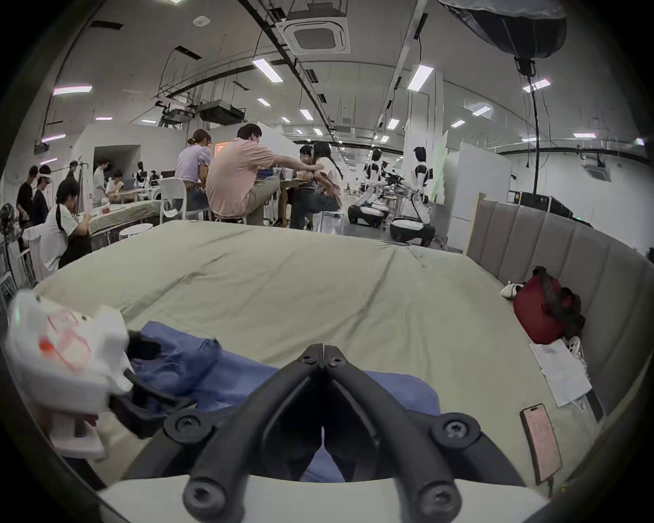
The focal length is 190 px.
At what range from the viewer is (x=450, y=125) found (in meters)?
5.154

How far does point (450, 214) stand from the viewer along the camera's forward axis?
2580 mm

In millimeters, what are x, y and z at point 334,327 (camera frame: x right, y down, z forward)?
(15, 128, 363)

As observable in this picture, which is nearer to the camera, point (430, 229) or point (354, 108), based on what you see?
point (430, 229)

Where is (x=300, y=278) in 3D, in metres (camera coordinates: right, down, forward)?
(-0.073, 0.047, 0.532)

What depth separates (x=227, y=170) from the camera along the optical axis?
48.88 inches

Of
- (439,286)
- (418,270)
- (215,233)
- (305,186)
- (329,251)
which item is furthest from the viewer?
(305,186)

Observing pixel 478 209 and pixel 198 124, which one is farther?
pixel 198 124

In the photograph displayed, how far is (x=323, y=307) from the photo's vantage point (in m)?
0.420

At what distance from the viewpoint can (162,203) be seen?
142.1 centimetres

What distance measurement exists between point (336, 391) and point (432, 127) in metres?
6.471

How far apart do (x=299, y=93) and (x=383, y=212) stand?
575.8 cm

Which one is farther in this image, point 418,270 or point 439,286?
point 418,270

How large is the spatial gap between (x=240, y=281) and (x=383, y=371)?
15.88 inches

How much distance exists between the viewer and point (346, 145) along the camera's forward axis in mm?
7200

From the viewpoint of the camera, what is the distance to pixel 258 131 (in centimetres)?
138.6

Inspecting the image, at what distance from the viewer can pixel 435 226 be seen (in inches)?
125.33

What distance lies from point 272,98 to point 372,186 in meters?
6.033

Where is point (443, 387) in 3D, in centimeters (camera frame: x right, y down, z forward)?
(18.8, 20.4, 23.3)

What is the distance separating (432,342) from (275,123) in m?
9.104

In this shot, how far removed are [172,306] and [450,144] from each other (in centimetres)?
860.3

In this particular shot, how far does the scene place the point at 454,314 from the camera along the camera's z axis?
0.424 meters

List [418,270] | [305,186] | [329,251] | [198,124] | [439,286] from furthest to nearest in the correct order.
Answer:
[198,124] > [305,186] > [329,251] > [418,270] > [439,286]
